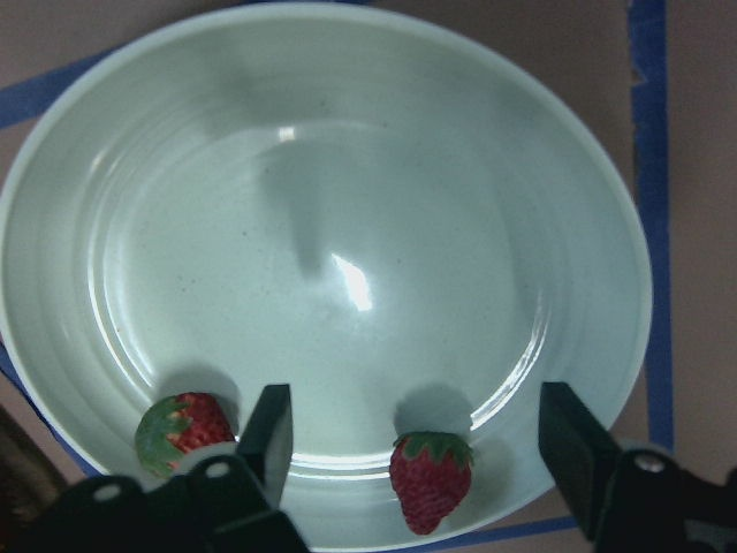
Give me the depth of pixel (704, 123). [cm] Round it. 16
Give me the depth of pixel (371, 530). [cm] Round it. 22
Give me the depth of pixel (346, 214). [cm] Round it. 16
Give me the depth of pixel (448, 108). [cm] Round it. 14
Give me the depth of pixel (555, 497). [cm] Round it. 24
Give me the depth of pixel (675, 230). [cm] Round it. 17
